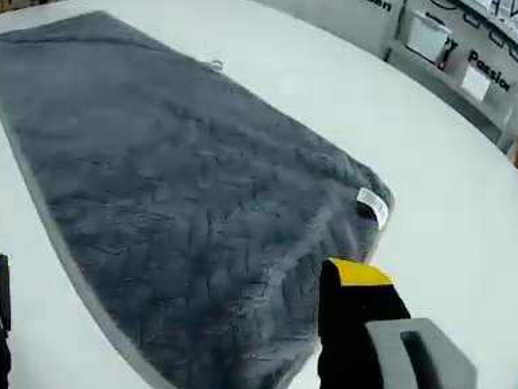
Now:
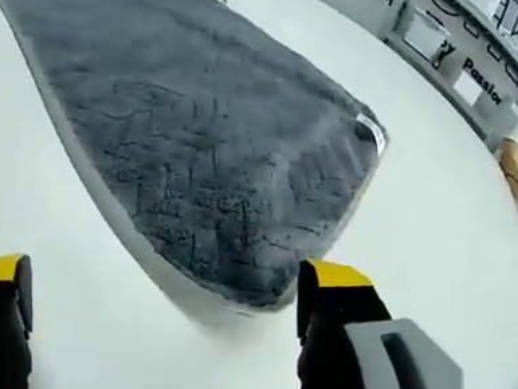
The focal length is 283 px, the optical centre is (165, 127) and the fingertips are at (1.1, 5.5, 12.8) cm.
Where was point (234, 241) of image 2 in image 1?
[225, 361]
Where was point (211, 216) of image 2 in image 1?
[205, 342]
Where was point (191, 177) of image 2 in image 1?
[187, 307]
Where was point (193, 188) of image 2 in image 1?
[190, 317]
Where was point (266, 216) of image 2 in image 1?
[254, 338]
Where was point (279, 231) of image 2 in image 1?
[267, 347]
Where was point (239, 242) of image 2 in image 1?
[230, 361]
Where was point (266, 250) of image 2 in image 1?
[254, 365]
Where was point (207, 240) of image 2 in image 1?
[202, 362]
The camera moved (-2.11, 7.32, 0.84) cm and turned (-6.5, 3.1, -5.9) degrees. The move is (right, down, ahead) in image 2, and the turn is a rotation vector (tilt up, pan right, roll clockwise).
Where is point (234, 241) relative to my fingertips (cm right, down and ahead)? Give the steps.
In image 1: (225, 361)
Lens distortion: too large to triangulate
Estimated depth ≈ 13.7 cm
Right of the camera ≈ 3.6 cm
Down from the camera ≈ 6.0 cm
From the fingertips = (right, down, depth) − fingertips = (3.6, 6.0, 13.7) − (1.1, 5.5, 12.8) = (2.5, 0.5, 0.9) cm
Would the fingertips close on that exact spot? maybe
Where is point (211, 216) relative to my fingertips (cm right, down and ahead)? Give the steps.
In image 1: (205, 342)
Lens distortion: too large to triangulate
Estimated depth ≈ 14.7 cm
Right of the camera ≈ 2.5 cm
Down from the camera ≈ 4.8 cm
From the fingertips = (right, down, depth) − fingertips = (2.5, 4.8, 14.7) − (1.1, 5.5, 12.8) = (1.4, -0.7, 1.9) cm
Would the fingertips close on that exact spot? no
